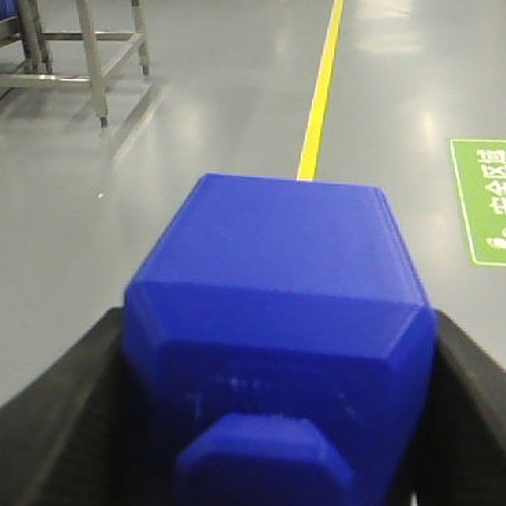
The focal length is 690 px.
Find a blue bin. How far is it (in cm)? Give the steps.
Pixel: (276, 302)
Endpoints: (124, 354), (430, 366)
Apparent size = sqrt((430 - 124)^2 + (366 - 354)^2) = 306 px
Actual size: about 4.3 cm
Depth = focal length * actual size / apparent size = 690 * 4.3 / 306 = 9.7 cm
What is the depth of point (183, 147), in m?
2.46
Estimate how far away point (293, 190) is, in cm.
15.1
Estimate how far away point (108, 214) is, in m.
2.08
